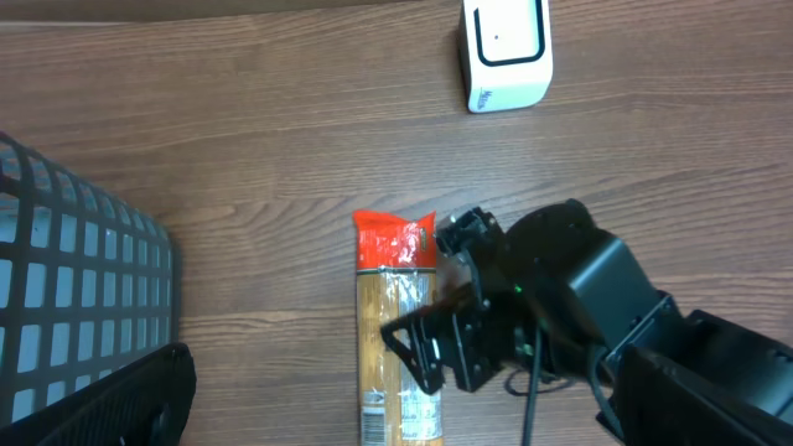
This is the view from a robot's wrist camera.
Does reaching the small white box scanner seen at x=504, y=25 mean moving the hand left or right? Easy: right.
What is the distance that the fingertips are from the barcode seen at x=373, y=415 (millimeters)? About 337 millimeters.
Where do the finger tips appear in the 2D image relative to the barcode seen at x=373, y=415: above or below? In the 2D image, the finger tips are above the barcode seen at x=373, y=415.
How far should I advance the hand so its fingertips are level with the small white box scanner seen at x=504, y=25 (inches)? Approx. 15.9 inches.
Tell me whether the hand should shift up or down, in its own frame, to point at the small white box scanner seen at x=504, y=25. You'd move up.
